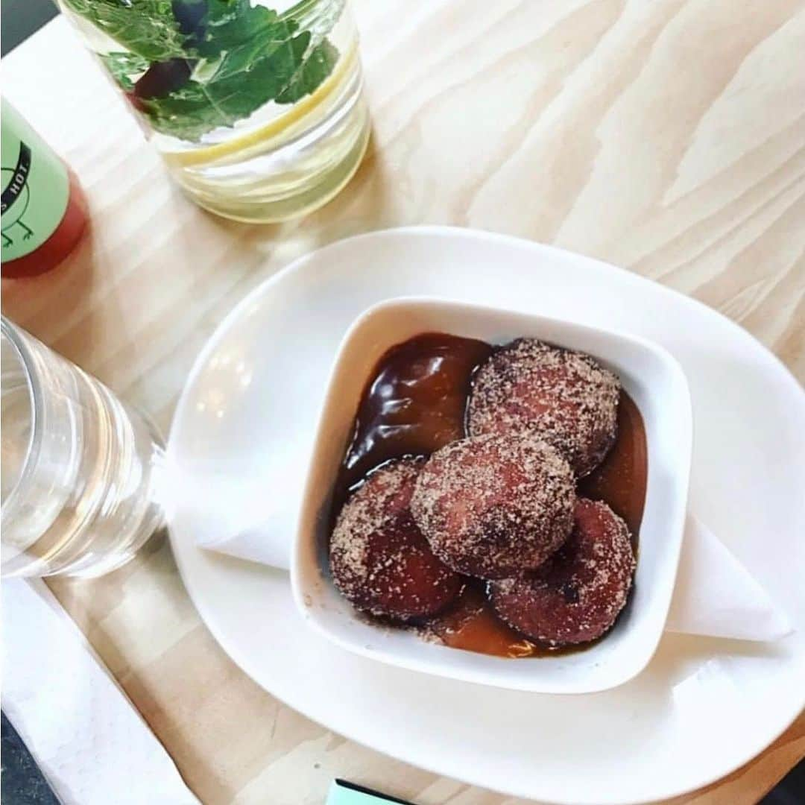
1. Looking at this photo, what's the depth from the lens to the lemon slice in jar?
0.499 m
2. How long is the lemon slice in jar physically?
0.068 m
